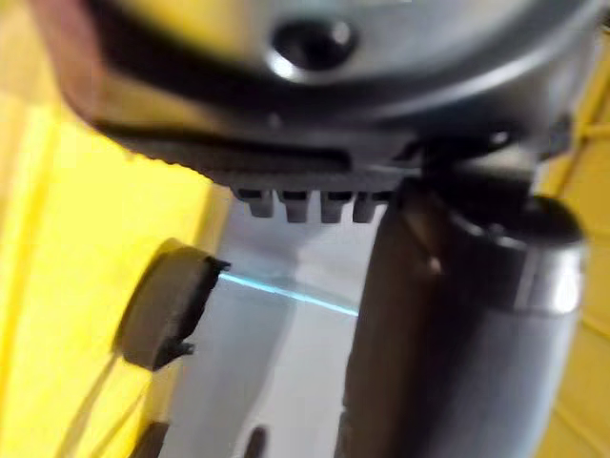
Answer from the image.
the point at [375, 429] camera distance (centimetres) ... 6.2
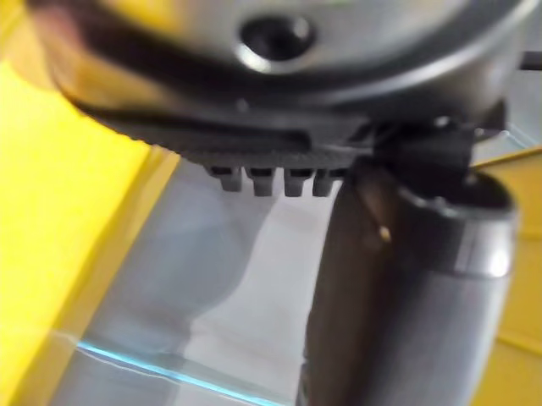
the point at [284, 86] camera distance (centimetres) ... 4.7
